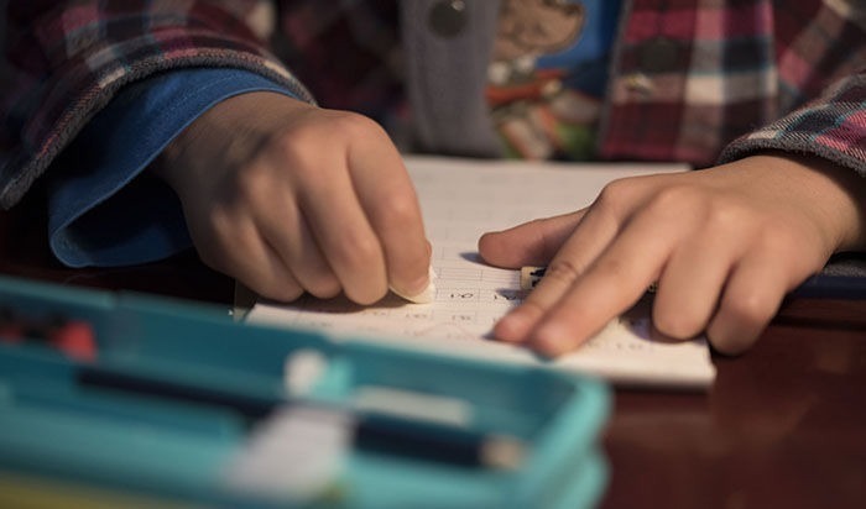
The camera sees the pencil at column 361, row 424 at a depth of 43.1cm.
